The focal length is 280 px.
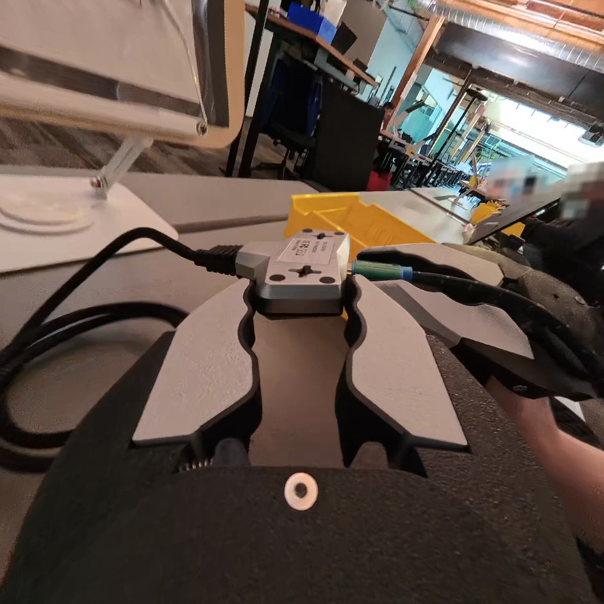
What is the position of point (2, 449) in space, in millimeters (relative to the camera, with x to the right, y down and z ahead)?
(-159, 78, 149)

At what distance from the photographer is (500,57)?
460.0 cm

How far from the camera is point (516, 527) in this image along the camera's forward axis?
0.049m

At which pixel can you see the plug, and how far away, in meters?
(380, 269), 0.148 meters

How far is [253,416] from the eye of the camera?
73mm

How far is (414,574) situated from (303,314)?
9.1cm

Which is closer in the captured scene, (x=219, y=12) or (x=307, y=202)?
(x=219, y=12)

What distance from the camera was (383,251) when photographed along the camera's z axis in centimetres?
15.8

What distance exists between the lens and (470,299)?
0.149m

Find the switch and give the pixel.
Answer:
(301, 273)

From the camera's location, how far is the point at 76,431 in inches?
2.47

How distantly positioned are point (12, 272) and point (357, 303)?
0.288m

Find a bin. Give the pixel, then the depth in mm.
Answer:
(359, 215), 498 mm

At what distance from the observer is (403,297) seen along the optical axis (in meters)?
0.139

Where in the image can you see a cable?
[89, 267]

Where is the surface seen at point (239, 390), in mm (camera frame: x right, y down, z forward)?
(-16, 23, 73)

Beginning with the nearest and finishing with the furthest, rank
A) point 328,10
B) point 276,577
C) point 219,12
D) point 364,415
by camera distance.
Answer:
point 276,577 → point 364,415 → point 219,12 → point 328,10

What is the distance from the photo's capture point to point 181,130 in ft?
0.790

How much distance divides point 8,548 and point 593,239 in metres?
2.268

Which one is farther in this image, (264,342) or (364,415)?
(264,342)

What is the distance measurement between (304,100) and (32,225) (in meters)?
3.198

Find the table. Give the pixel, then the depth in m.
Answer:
(79, 387), 0.185 m

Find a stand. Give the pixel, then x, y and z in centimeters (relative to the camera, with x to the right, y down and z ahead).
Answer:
[65, 215], at (-24.6, -9.0, 28.7)
